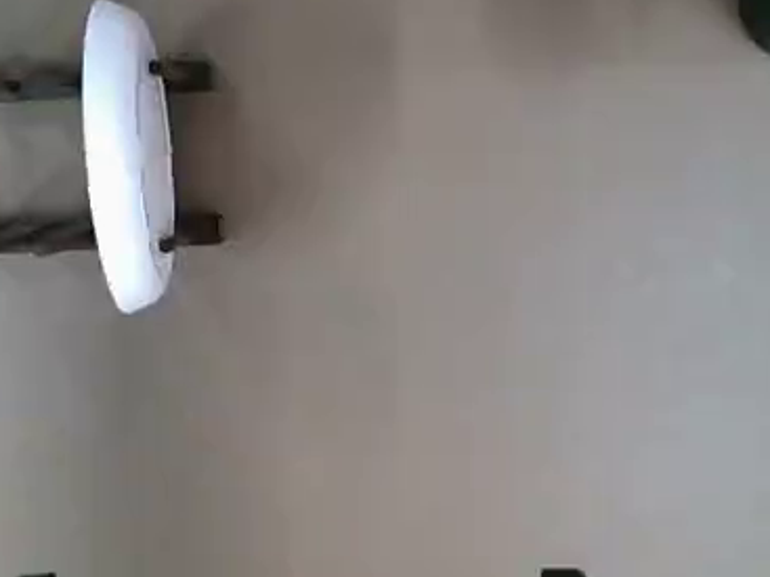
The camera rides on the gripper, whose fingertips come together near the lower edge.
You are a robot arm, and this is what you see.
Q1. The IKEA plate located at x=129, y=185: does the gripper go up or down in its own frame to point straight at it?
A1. Up.

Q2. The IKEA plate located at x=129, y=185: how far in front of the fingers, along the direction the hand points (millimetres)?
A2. 271 millimetres.

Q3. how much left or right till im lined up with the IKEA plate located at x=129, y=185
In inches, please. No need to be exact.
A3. Left by 4 inches.

